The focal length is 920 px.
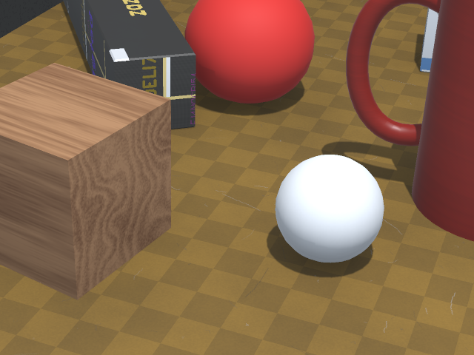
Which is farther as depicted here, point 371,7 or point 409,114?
point 409,114

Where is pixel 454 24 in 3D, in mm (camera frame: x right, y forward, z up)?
(85, 357, 60)

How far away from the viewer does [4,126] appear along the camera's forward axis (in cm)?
33.1

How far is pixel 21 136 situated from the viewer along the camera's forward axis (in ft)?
1.067

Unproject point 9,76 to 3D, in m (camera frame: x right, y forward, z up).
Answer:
(-0.127, 0.512, 0.057)

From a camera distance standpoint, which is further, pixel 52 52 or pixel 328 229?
pixel 52 52

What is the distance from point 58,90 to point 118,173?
46mm

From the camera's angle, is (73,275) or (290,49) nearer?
(73,275)

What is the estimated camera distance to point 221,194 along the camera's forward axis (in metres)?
0.410

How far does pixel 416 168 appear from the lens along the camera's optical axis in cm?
40.7

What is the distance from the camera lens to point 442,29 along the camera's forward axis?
367mm

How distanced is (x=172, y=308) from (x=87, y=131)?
72 millimetres

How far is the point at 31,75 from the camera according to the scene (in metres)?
0.370

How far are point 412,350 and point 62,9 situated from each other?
37.7 centimetres

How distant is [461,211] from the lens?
1.253ft

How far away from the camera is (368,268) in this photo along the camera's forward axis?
1.198ft

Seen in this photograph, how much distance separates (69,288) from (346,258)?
0.106 metres
